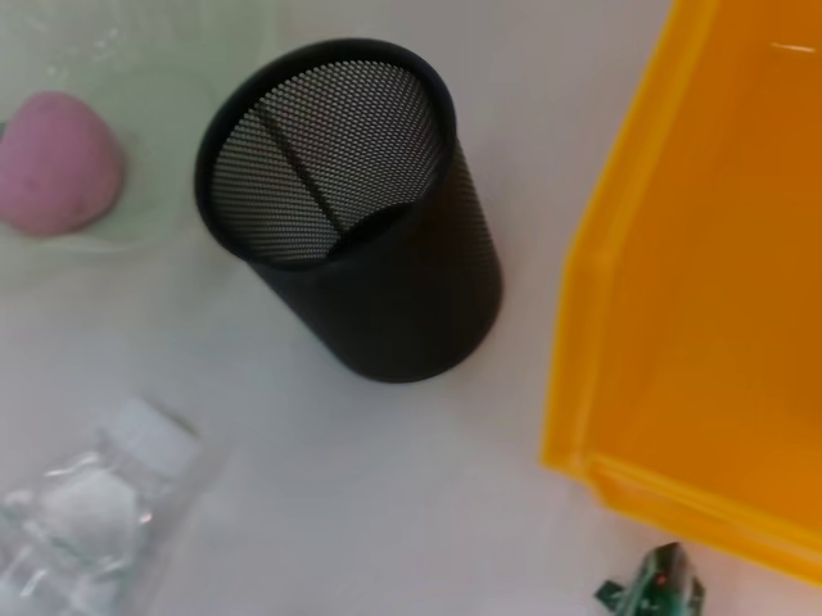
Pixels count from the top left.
**Question:** What's the real length of the pen holder, longest dimension?
**Answer:** About 124 millimetres.

**Question:** I'd like to know the width of the pen holder.
**Answer:** About 76 millimetres.

**Question:** At what distance from the camera does the pen holder appear?
**Answer:** About 216 millimetres.

**Question:** How far does the pen holder at (x=374, y=245) sit from the open yellow bin at (x=719, y=257)?
**Answer:** About 147 millimetres.

**Question:** The open yellow bin is how far from the camera?
**Answer:** About 293 millimetres.

